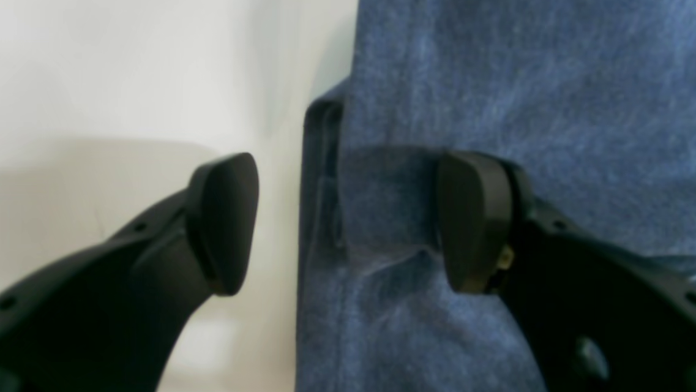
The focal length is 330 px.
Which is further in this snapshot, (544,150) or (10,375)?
(544,150)

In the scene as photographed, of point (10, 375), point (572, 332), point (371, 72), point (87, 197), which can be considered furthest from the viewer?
point (87, 197)

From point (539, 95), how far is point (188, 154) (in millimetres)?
131

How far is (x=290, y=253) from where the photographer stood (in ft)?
0.48

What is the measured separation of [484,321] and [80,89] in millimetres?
177

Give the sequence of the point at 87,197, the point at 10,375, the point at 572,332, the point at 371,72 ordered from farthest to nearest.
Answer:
the point at 87,197 → the point at 371,72 → the point at 572,332 → the point at 10,375

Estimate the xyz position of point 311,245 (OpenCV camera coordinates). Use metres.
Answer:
(-0.013, 0.018, 0.119)

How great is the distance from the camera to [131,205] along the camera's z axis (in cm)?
13.9

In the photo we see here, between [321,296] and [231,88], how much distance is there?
8.6 centimetres

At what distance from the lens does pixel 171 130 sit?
0.13 metres

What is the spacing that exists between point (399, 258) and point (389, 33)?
0.07 meters

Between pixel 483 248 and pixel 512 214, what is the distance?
10mm

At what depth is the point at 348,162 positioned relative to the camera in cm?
10.3

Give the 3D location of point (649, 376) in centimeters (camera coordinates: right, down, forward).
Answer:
(4.8, 2.9, 5.1)

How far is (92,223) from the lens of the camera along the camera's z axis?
14.1cm

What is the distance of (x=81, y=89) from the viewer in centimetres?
13.0

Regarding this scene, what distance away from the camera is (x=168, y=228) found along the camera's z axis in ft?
0.25

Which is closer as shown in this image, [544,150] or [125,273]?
[125,273]

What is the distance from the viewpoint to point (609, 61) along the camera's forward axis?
0.345 ft

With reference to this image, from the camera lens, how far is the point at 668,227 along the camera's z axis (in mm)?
112

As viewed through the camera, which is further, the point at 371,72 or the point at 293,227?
the point at 293,227

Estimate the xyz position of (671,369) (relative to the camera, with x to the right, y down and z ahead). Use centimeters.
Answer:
(4.8, 2.6, 4.7)

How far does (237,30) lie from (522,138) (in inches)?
4.32
